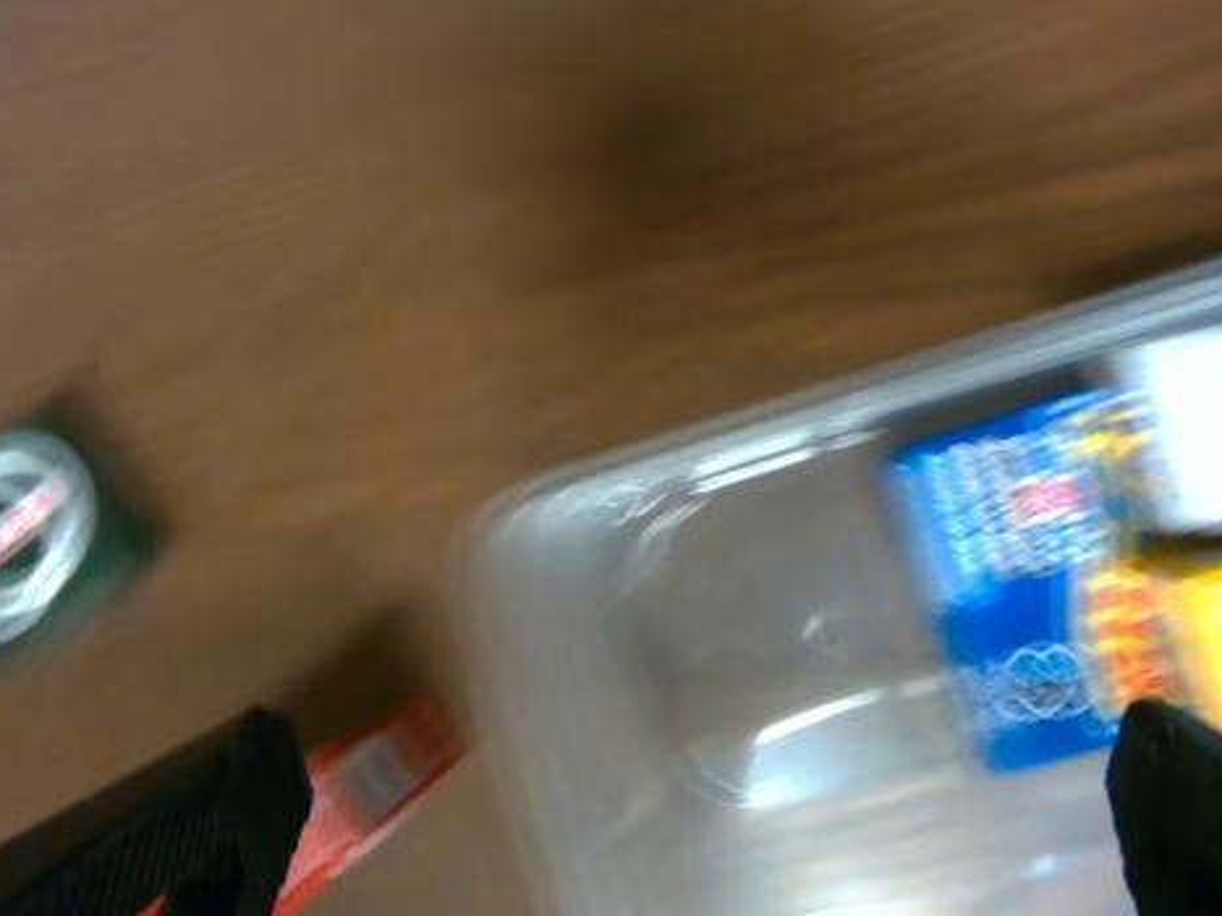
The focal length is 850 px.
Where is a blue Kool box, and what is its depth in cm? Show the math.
Position in the image: (1013, 485)
Edges: (1005, 414), (1100, 746)
Span in the image = sqrt((1100 - 1005)^2 + (746 - 414)^2) = 345 px
Physical span ≈ 9.9 cm
Depth = focal length * physical span / span in the image = 850 * 9.9 / 345 = 24.4 cm
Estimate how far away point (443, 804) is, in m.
0.292
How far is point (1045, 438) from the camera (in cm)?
24.3
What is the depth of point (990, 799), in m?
0.273
